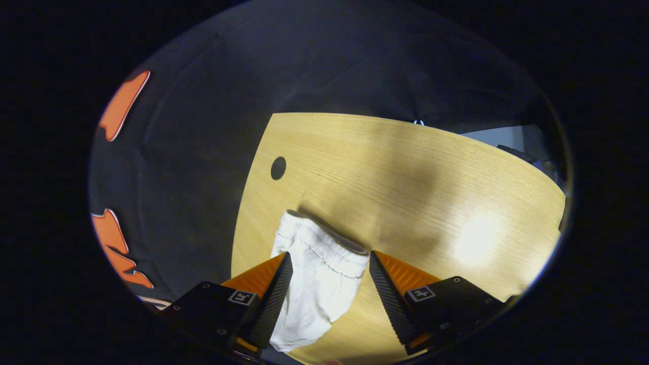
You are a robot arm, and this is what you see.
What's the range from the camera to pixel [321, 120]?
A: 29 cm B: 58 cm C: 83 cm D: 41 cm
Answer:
A: 29 cm
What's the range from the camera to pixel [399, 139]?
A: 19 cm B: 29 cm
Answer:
A: 19 cm
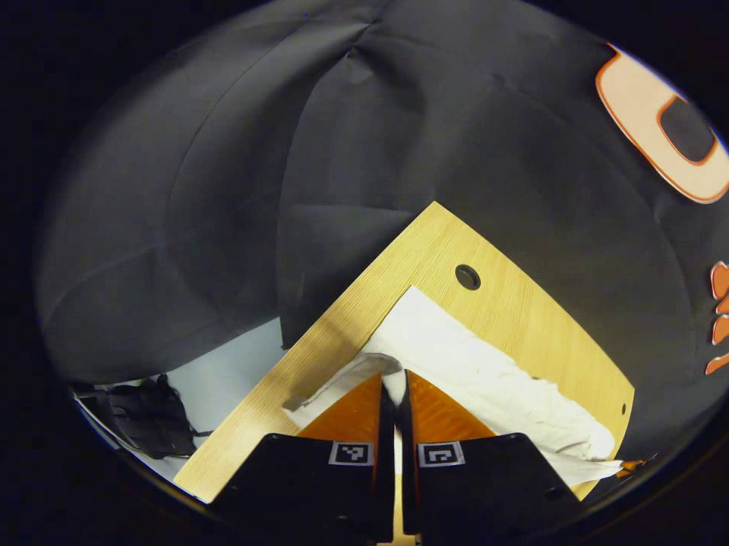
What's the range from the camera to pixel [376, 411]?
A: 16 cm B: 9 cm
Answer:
B: 9 cm
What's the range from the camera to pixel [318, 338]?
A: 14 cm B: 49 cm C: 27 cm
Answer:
C: 27 cm
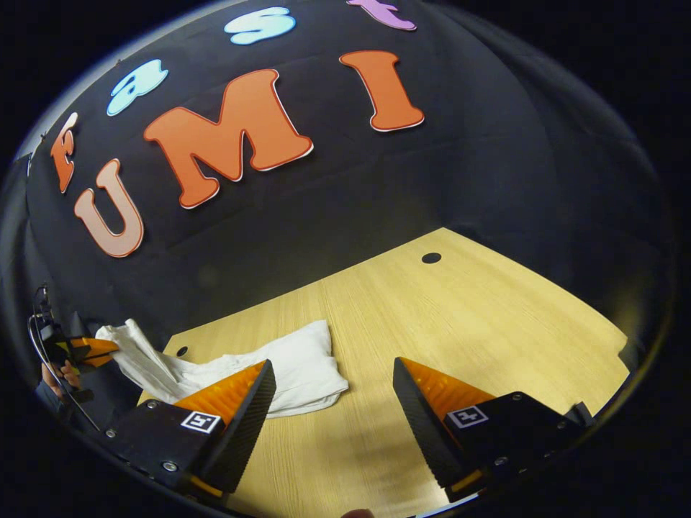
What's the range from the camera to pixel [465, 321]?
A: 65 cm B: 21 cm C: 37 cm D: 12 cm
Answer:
C: 37 cm
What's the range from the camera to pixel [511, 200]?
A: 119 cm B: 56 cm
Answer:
B: 56 cm
